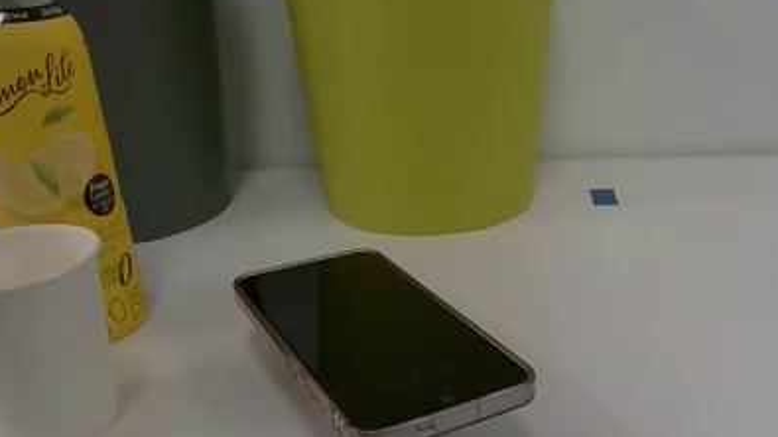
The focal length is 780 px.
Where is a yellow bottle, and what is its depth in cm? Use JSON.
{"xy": [46, 138], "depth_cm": 35.7}
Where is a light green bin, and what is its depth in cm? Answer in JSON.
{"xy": [420, 26], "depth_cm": 46.7}
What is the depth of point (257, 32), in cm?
63.5
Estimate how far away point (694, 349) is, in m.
0.392
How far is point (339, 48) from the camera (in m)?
0.485
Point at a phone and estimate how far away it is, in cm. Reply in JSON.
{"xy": [381, 357], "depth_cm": 31.7}
